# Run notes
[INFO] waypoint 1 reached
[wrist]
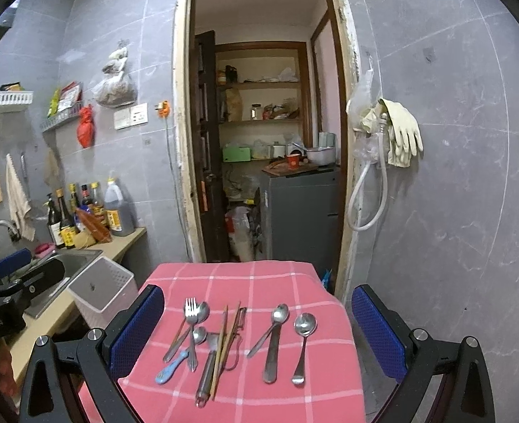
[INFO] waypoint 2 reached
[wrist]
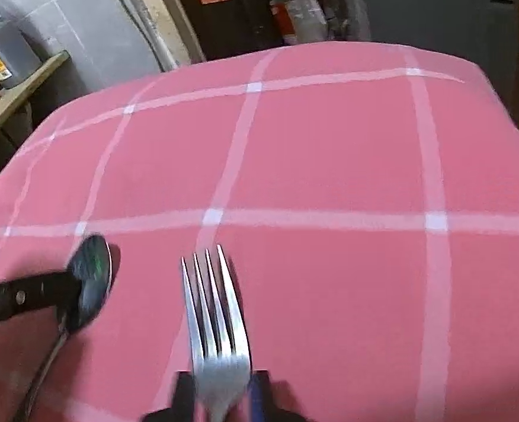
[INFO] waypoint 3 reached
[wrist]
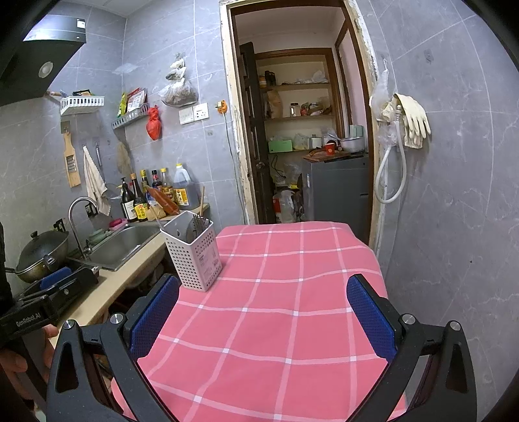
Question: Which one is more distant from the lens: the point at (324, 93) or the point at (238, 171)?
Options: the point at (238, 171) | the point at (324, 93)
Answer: the point at (324, 93)

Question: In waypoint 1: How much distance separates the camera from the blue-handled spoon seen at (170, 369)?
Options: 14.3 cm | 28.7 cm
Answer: 28.7 cm

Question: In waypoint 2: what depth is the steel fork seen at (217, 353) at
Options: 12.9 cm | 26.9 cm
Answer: 12.9 cm

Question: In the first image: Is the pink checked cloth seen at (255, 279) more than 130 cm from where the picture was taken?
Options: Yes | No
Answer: No

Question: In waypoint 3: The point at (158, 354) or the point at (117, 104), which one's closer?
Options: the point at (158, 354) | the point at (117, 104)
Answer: the point at (158, 354)

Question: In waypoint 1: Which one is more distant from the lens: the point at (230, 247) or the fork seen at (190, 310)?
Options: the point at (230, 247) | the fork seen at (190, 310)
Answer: the point at (230, 247)

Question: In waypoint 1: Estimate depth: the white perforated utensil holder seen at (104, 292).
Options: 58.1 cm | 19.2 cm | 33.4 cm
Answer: 33.4 cm

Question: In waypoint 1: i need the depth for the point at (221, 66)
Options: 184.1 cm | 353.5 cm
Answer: 184.1 cm

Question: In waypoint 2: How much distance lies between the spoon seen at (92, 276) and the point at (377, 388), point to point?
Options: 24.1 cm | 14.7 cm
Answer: 14.7 cm

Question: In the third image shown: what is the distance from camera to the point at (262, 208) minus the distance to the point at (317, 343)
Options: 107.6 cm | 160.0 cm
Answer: 160.0 cm

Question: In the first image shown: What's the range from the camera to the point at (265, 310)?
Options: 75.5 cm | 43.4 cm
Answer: 43.4 cm

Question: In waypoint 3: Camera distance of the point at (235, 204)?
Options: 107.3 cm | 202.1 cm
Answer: 107.3 cm

